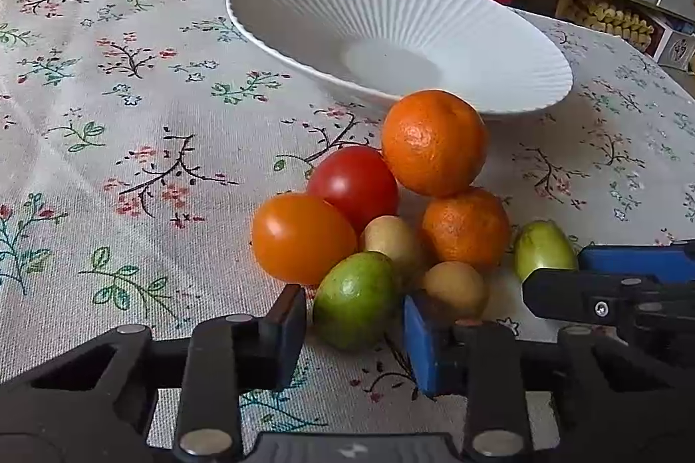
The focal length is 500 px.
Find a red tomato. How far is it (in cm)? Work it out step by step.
Pixel: (355, 181)
Edge pixels: (325, 158), (395, 213)
Span in the image = √((395 − 325)² + (213 − 158)²) = 89 px
Physical span ≈ 3.5 cm
Depth = focal length × physical span ÷ span in the image = 500 × 3.5 ÷ 89 = 19.7 cm
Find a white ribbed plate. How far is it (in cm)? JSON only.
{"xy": [381, 34], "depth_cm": 33.2}
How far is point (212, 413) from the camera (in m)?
0.068
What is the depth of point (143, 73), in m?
0.254
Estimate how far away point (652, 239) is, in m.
0.243
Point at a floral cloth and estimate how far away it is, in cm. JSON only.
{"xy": [63, 142], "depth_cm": 19.9}
